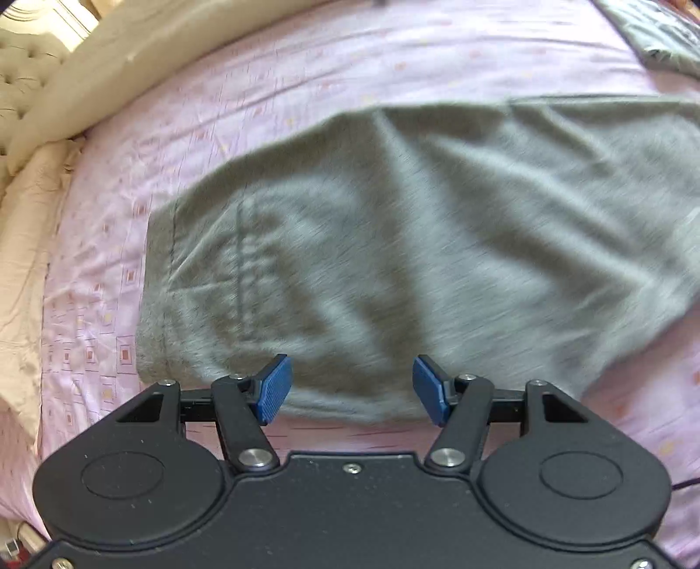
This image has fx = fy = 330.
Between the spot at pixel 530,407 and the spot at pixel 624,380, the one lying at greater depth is the spot at pixel 624,380.
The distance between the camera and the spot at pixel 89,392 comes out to 11.2 inches.
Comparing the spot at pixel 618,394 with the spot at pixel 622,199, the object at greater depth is the spot at pixel 622,199.
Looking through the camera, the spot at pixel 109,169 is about 16.5 inches away.
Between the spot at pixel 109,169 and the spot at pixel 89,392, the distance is 14.5 inches.
